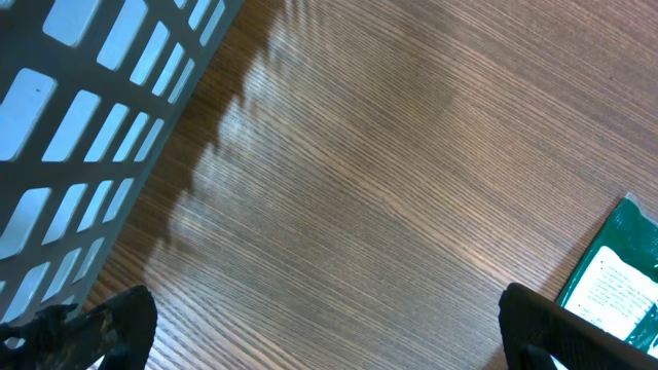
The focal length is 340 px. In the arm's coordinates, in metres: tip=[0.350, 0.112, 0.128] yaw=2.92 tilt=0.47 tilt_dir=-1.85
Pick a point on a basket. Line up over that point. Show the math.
Basket: at (94, 94)
Spot straight below the gripper: (322, 235)
Offset right in the picture ~ -0.100 m
Offset up in the picture ~ 0.073 m
Picture right, in the arm's axes = (cos(yaw), sin(yaw)) = (cos(2.92), sin(2.92)) = (-0.976, 0.220)
Picture up, in the arm's axes = (-sin(yaw), cos(yaw)) = (-0.220, -0.976)
Move = offset right * picture right + offset up * picture up = -0.100 * (-0.976, 0.220) + 0.073 * (-0.220, -0.976) = (0.082, -0.093) m
Target = tip + move = (0.350, 0.112) + (0.082, -0.093) = (0.432, 0.019) m
Distance to move = sqrt(0.082**2 + (-0.093)**2) = 0.124 m
Lined up before the move (within 0.02 m)? 0.124 >= 0.02, so no
